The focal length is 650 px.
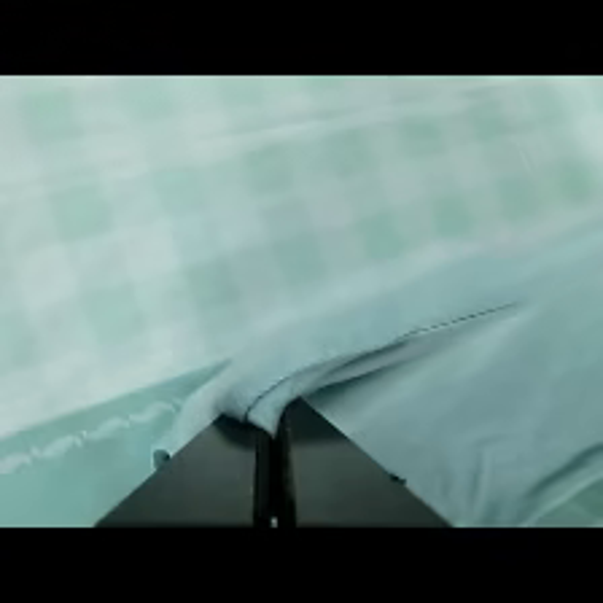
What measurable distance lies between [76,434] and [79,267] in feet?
0.389

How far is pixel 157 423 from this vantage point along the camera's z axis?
465mm

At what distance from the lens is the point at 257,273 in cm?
50.6

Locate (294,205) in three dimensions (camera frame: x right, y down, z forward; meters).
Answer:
(0.011, -0.086, 0.525)

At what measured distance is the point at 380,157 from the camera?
1.826 feet

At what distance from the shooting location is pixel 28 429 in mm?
438

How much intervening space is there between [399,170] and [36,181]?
0.296 m

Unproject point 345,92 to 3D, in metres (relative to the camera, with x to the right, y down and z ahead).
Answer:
(0.056, -0.189, 0.557)

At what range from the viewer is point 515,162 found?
1.957 feet

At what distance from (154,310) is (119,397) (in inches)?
2.65

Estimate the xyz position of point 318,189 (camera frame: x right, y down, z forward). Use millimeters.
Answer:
(31, -101, 534)

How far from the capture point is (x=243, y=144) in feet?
1.711

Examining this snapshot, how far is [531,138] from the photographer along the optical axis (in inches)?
23.88

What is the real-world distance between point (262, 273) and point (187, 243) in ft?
0.205

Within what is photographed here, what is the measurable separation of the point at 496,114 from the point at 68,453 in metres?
0.472

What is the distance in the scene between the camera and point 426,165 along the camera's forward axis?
0.569 m

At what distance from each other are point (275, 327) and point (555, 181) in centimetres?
31.2

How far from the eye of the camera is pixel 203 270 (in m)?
0.494
